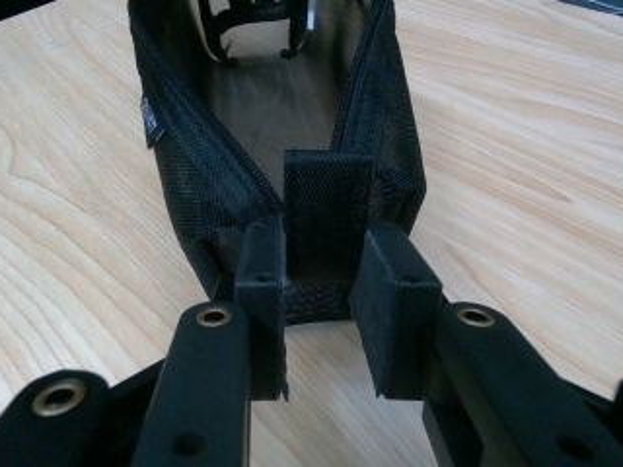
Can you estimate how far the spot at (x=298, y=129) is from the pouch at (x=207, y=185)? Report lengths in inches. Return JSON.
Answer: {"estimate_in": 5.2}
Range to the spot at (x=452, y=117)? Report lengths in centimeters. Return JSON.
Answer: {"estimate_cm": 23.2}
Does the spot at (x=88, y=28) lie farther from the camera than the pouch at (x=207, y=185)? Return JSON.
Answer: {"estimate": true}
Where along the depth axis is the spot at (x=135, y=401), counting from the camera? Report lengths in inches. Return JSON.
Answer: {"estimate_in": 2.6}
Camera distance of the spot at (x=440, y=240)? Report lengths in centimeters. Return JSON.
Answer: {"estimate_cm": 17.9}
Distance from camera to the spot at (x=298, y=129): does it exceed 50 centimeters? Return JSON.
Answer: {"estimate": false}
